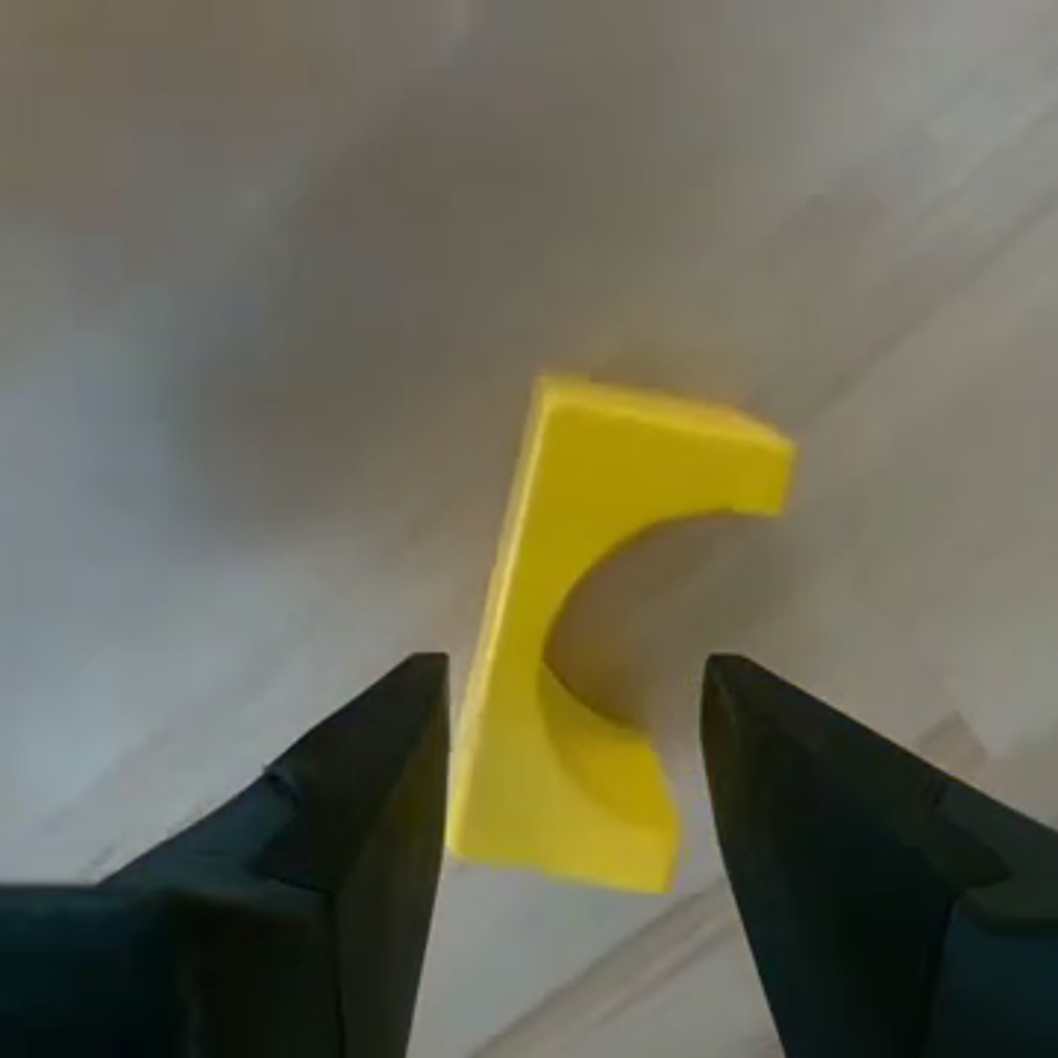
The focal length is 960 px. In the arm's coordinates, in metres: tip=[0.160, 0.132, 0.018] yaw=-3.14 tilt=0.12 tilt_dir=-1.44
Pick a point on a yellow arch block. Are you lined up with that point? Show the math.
Yellow arch block: pixel (645, 459)
Spot straight below the gripper: (574, 610)
Gap right in the image ≈ 0.006 m
Gap up in the image ≈ 0.027 m
Image right, in the arm's axes = (cos(yaw), sin(yaw)) = (cos(-3.14), sin(-3.14)) = (-1.000, -0.002)
Image up, in the arm's axes = (-sin(yaw), cos(yaw)) = (0.002, -1.000)
Move = gap right * image right + gap up * image up = 0.006 * (-1.000, -0.002) + 0.027 * (0.002, -1.000) = (-0.006, -0.027) m
Target = tip + move = (0.160, 0.132) + (-0.006, -0.027) = (0.154, 0.105) m
Length of the move = sqrt((-0.006)^2 + (-0.027)^2) = 0.028 m
Lined up (within 0.02 m)? 0.028 >= 0.02, so no
